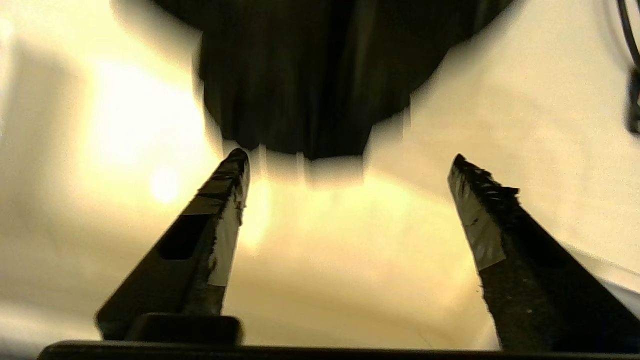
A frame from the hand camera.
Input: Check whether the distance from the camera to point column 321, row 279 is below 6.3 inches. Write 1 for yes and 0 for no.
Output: 0
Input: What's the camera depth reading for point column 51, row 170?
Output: 12.6 inches
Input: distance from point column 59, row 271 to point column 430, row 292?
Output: 17.3 inches
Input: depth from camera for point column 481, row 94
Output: 10.3 inches
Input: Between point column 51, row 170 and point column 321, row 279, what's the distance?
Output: 12.3 inches
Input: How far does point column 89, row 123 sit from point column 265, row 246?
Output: 8.7 inches
